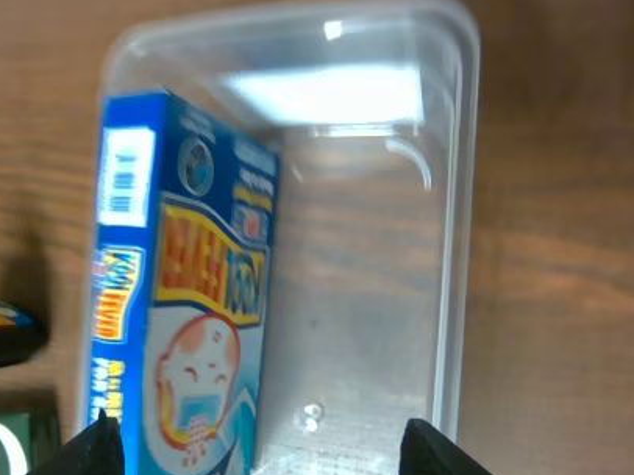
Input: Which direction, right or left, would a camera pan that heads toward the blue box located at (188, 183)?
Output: Left
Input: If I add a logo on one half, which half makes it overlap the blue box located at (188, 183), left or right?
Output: Left
